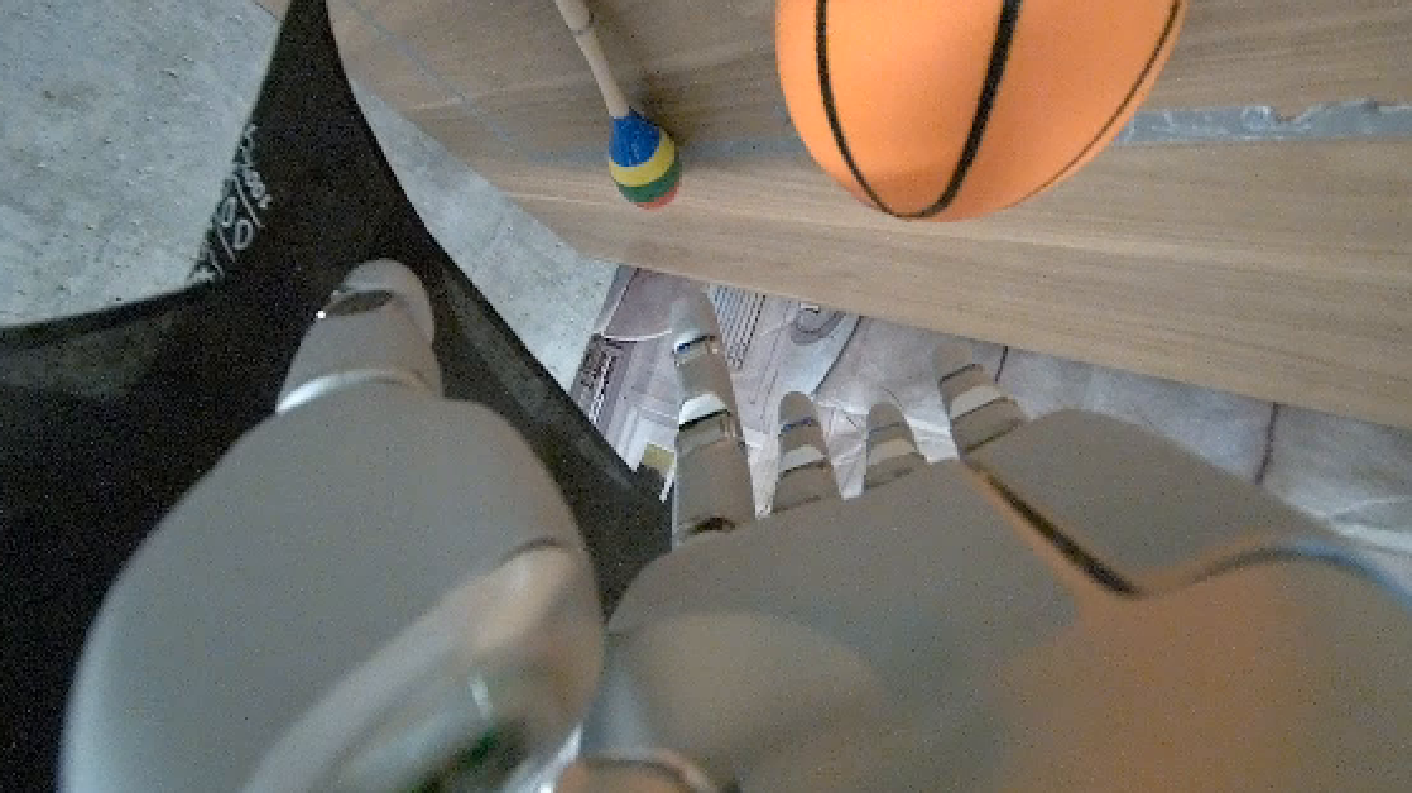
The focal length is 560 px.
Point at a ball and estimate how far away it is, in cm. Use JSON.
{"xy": [978, 13], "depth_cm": 14.3}
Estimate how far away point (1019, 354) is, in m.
0.517
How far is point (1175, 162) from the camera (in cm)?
26.5
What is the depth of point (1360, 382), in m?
0.345
